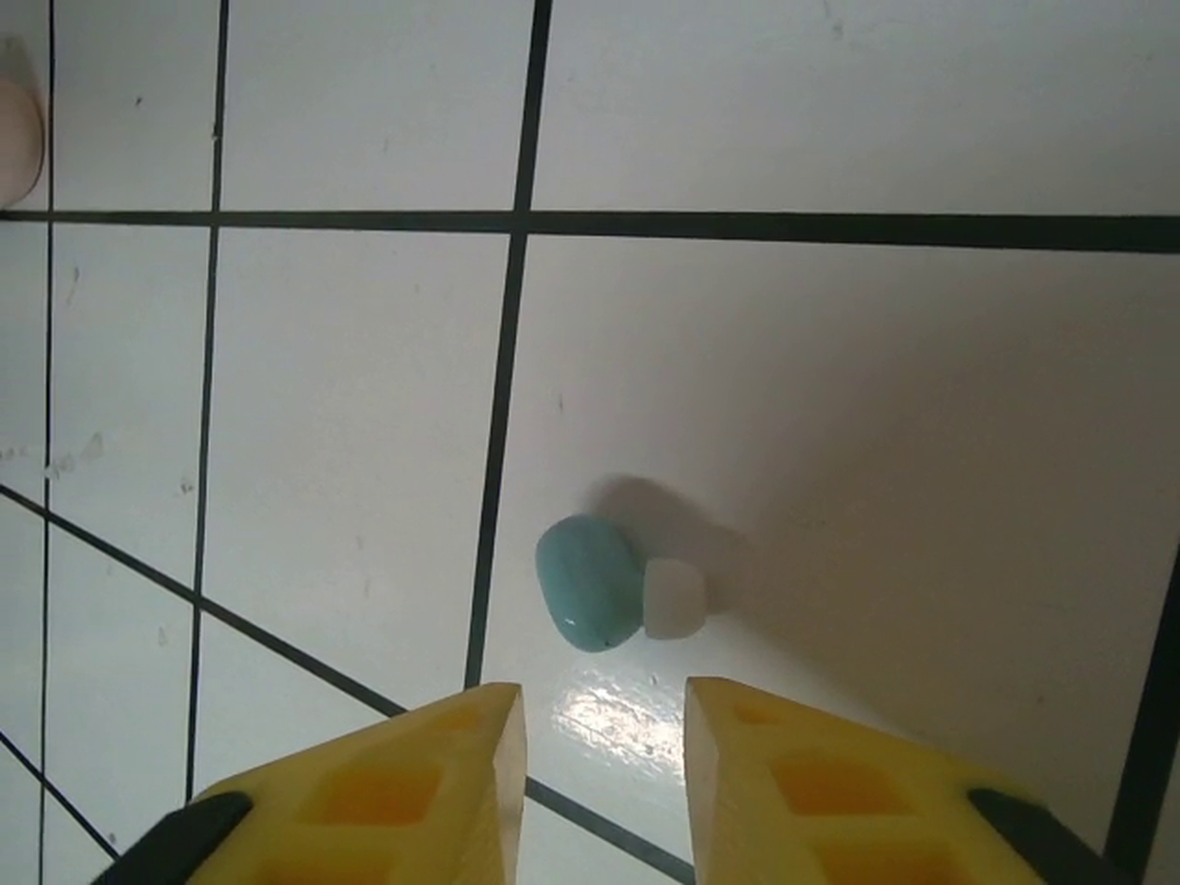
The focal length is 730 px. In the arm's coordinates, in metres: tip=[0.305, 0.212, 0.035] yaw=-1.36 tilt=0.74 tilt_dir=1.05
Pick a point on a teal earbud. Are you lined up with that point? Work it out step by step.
Teal earbud: at (594, 581)
Going straight down, the gripper lands at: (690, 672)
Offset right in the picture: about -0.010 m
Offset up in the picture: about 0.015 m
Picture right, in the arm's axes = (cos(yaw), sin(yaw)) = (cos(-1.36), sin(-1.36)) = (0.209, -0.978)
Picture up, in the arm's axes = (-sin(yaw), cos(yaw)) = (0.978, 0.209)
Move = offset right * picture right + offset up * picture up = -0.010 * (0.209, -0.978) + 0.015 * (0.978, 0.209) = (0.013, 0.013) m
Target = tip + move = (0.305, 0.212) + (0.013, 0.013) = (0.318, 0.225) m
Distance to move = sqrt(0.013^2 + 0.013^2) = 0.018 m
Lined up (within 0.02 m)? 0.018 < 0.02, so yes
